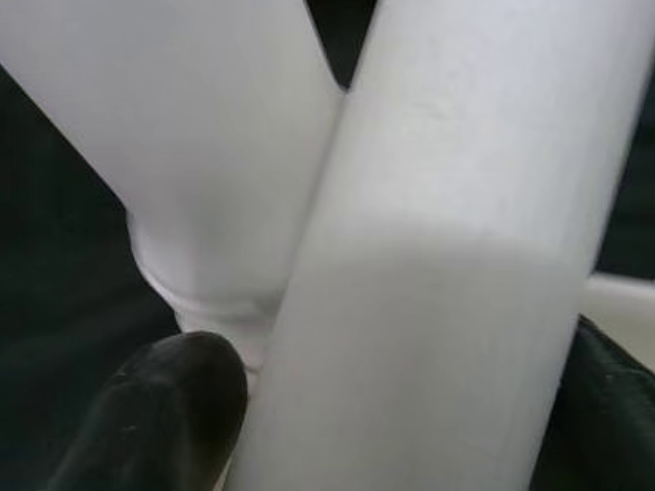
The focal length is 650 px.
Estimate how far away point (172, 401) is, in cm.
7.5
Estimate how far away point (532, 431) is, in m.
0.071
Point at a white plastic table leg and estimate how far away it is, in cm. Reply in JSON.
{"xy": [376, 485], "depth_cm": 6.6}
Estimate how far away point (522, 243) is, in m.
0.069
